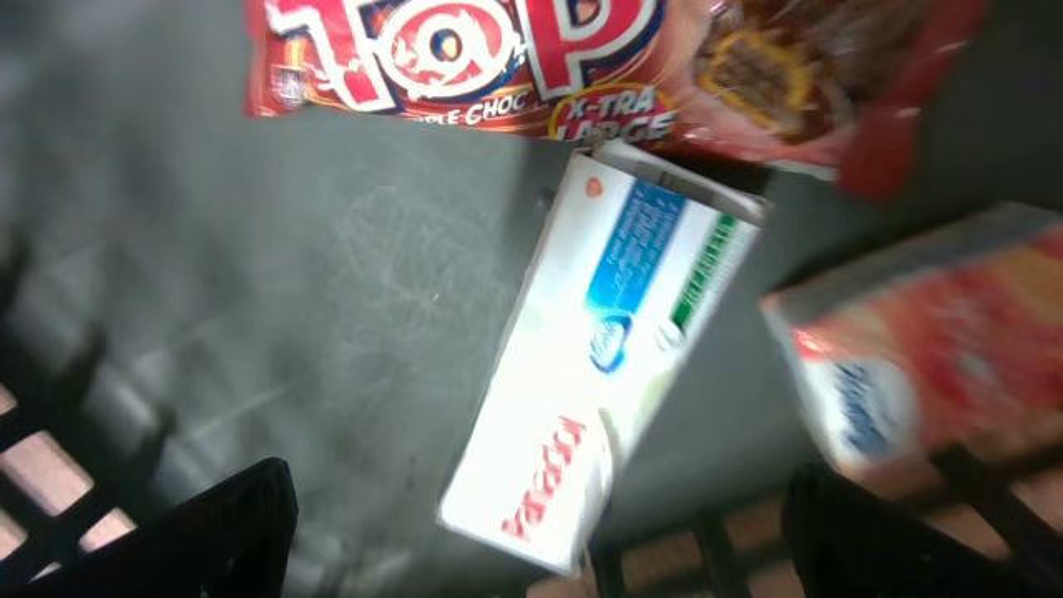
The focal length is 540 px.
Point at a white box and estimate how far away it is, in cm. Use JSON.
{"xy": [640, 251], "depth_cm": 13.6}
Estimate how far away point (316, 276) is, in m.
0.17
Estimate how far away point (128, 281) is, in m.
0.17
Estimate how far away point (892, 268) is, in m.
0.15
